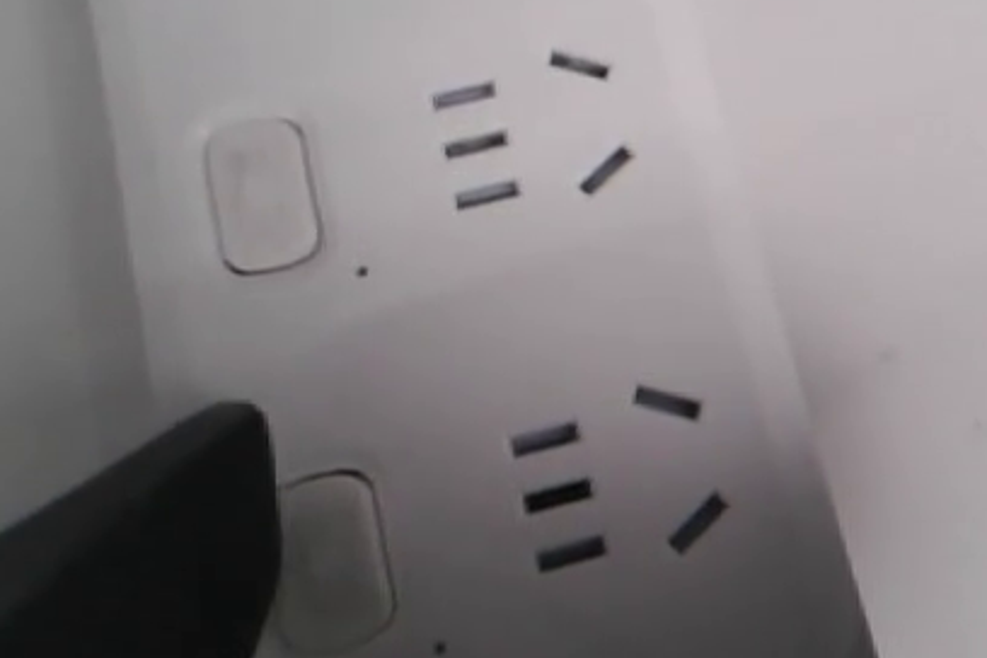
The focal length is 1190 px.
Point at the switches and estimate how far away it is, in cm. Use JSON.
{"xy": [332, 562], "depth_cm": 13.3}
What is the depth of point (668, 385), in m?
0.141
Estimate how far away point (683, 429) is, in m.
0.139
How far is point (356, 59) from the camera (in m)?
0.150
